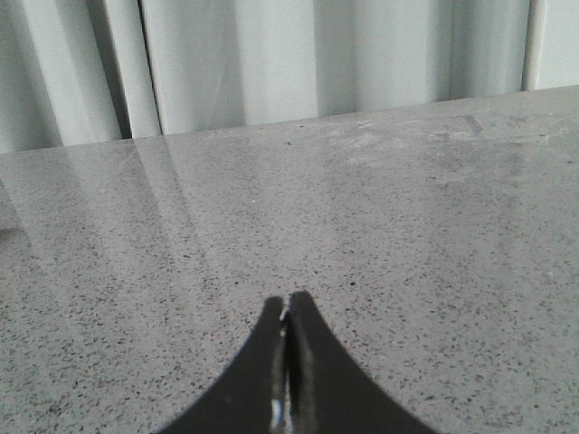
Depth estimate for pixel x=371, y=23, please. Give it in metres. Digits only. 0.614
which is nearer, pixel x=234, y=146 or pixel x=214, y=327 pixel x=214, y=327
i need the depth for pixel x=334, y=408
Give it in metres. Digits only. 0.066
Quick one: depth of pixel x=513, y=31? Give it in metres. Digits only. 0.618
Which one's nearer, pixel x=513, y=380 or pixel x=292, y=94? pixel x=513, y=380
